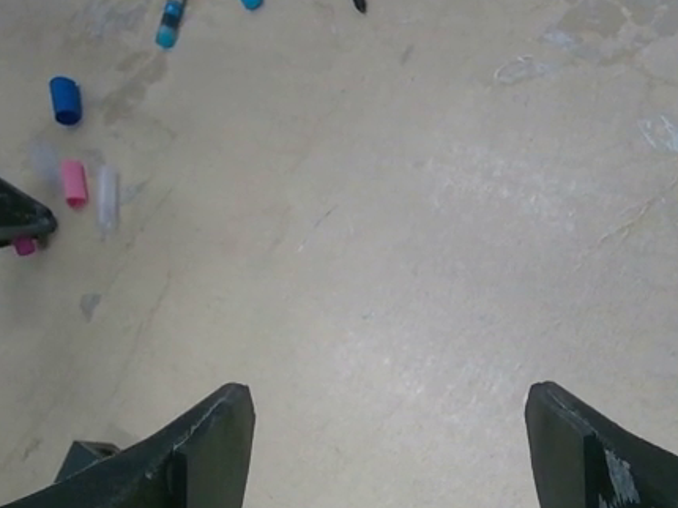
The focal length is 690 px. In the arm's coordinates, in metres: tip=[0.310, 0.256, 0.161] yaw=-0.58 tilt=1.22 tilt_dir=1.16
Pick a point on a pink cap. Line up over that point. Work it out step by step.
Pink cap: pixel (73, 169)
Spot straight below the gripper: (551, 474)
Offset right in the picture ≈ -0.282 m
Offset up in the picture ≈ 0.198 m
Picture right, in the arm's axes = (cos(yaw), sin(yaw)) = (cos(-0.58), sin(-0.58)) = (0.836, -0.548)
Picture up, in the arm's axes = (-sin(yaw), cos(yaw)) = (0.548, 0.836)
Move = offset right · picture right + offset up · picture up = -0.282 · (0.836, -0.548) + 0.198 · (0.548, 0.836) = (-0.127, 0.320) m
New position = tip + move = (0.310, 0.256) + (-0.127, 0.320) = (0.183, 0.576) m
Distance to move = √((-0.127)² + 0.320²) = 0.344 m
Lined up before moving (within 0.02 m)? 0.344 ≥ 0.02, so no
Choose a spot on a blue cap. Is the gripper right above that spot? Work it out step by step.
Blue cap: pixel (63, 85)
Spot straight below the gripper: (551, 474)
Offset right in the picture ≈ -0.294 m
Offset up in the picture ≈ 0.259 m
Picture right, in the arm's axes = (cos(yaw), sin(yaw)) = (cos(-0.58), sin(-0.58)) = (0.836, -0.548)
Picture up, in the arm's axes = (-sin(yaw), cos(yaw)) = (0.548, 0.836)
Move = offset right · picture right + offset up · picture up = -0.294 · (0.836, -0.548) + 0.259 · (0.548, 0.836) = (-0.104, 0.378) m
New position = tip + move = (0.310, 0.256) + (-0.104, 0.378) = (0.206, 0.634) m
Distance to move = √((-0.104)² + 0.378²) = 0.392 m
Lined up (within 0.02 m)? 0.392 ≥ 0.02, so no
